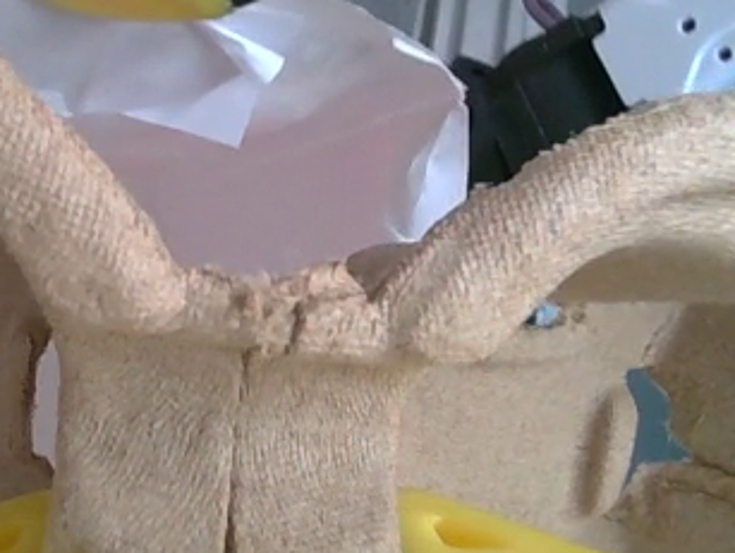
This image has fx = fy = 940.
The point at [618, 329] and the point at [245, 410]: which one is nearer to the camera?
The point at [245, 410], it seems.
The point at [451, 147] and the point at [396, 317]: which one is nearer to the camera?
The point at [396, 317], it seems.
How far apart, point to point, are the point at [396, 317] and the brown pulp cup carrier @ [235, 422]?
approx 0.014 m
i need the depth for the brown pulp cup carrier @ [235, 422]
About 0.068 m.
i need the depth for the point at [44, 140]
Roughly 0.059 m.
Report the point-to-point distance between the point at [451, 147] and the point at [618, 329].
Estimated: 0.075 m.
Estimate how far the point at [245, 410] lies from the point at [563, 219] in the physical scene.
Around 0.026 m.
